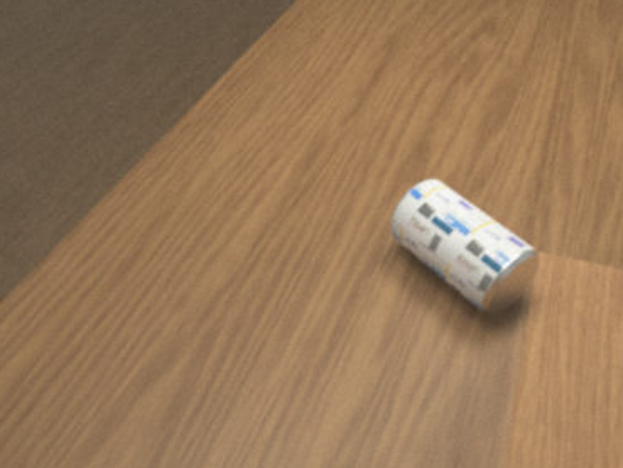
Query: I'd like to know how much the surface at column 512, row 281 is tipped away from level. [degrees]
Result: 89
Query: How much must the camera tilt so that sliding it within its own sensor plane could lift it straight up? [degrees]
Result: 44
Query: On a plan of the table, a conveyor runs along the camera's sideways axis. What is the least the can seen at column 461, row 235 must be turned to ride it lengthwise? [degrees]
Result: 54
